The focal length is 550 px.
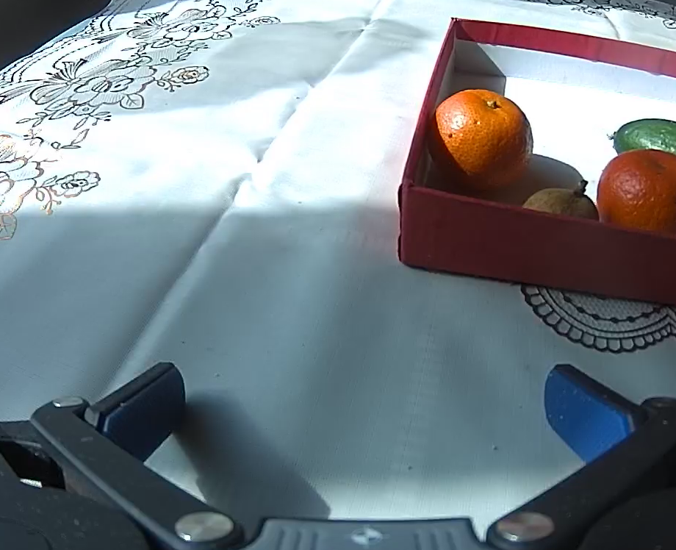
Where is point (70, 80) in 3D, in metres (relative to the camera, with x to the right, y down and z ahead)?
(-0.189, -0.132, 0.334)

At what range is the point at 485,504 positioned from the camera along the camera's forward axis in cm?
12.8

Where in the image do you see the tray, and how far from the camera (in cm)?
(601, 256), 16.5 cm

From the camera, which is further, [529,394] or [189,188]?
[189,188]

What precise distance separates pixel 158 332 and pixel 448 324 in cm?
9.5

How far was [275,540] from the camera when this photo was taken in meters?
0.061

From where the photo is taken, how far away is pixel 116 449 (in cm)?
8.3

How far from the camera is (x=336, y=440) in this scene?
5.70 inches

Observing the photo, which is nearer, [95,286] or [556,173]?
[95,286]

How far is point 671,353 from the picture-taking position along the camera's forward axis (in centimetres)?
15.9

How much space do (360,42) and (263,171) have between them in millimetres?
169

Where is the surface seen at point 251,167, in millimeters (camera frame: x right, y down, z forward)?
(-39, -48, 242)

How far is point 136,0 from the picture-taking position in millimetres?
478

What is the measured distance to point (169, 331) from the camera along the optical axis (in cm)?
17.5

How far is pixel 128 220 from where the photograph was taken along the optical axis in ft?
0.718

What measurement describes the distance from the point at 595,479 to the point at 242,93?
0.282 metres

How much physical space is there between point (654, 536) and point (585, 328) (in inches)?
4.93

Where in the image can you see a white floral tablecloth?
[124, 182]

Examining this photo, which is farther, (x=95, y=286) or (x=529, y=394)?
(x=95, y=286)
